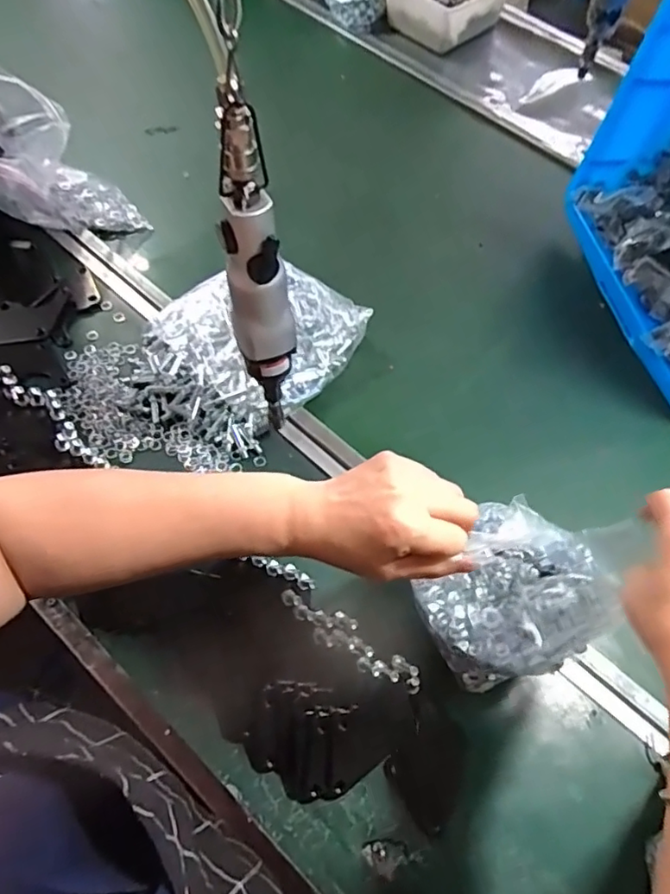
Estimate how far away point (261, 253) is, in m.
0.434
